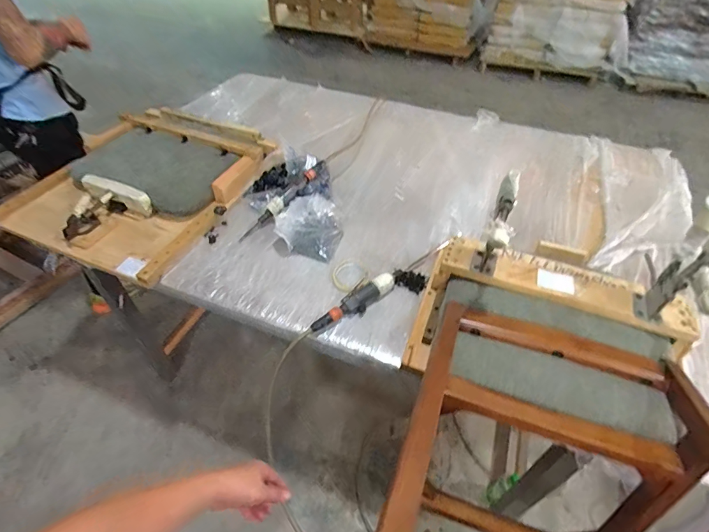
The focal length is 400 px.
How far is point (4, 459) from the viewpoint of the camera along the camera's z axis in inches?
54.03

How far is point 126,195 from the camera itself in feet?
3.485

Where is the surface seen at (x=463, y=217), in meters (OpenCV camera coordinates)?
(0.305, -0.135, 1.111)

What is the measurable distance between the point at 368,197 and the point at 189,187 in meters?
0.539

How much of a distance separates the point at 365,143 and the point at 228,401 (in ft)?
3.485

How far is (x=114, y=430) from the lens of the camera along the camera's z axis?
1.445m

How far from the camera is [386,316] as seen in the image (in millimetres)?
898

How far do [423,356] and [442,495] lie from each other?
0.376 meters

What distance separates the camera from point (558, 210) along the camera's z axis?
1156 millimetres

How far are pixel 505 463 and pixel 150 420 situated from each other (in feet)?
4.153

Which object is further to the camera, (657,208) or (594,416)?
(657,208)

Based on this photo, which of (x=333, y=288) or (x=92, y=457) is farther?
(x=92, y=457)

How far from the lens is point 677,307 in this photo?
80.7cm

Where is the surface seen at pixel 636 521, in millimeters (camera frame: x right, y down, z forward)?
(500, 452, 701)

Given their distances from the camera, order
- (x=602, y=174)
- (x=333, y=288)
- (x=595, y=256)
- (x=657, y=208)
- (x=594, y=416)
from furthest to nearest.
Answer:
(x=602, y=174), (x=657, y=208), (x=595, y=256), (x=333, y=288), (x=594, y=416)

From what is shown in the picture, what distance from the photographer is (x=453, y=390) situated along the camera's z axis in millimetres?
695

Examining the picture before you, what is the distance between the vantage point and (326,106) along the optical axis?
1.599 m

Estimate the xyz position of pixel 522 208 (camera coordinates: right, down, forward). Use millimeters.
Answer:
(489, -168, 1153)

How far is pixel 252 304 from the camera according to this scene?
0.914 meters

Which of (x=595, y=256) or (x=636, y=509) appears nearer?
(x=636, y=509)

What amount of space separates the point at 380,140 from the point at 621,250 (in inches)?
32.08

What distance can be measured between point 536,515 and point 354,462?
63.4 cm

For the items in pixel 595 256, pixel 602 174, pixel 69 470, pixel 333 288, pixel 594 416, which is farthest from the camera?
pixel 69 470
